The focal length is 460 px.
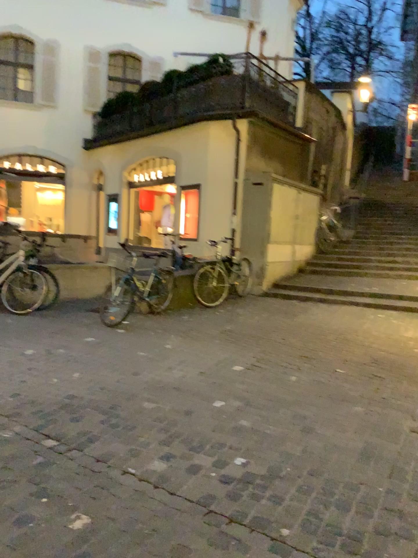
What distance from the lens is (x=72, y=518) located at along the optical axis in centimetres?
210

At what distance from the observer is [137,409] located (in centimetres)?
332

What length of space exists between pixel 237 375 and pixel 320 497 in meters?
1.80

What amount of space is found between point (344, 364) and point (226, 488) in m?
2.42

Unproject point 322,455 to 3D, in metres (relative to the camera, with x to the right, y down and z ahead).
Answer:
(0.68, 1.09, 2.76)

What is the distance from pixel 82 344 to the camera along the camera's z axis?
15.8 feet

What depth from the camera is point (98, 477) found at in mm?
2451

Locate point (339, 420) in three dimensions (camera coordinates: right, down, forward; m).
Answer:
(0.92, 1.04, 3.24)

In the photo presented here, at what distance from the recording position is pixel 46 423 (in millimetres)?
3062

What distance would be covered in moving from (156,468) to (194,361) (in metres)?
1.89

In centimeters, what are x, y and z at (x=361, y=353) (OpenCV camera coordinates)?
(160, 84, 482)

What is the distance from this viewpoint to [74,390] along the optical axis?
11.9 feet

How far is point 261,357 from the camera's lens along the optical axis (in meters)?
4.62

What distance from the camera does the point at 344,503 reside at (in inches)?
91.0

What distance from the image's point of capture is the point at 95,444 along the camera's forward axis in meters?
2.80

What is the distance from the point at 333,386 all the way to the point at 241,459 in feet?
4.90
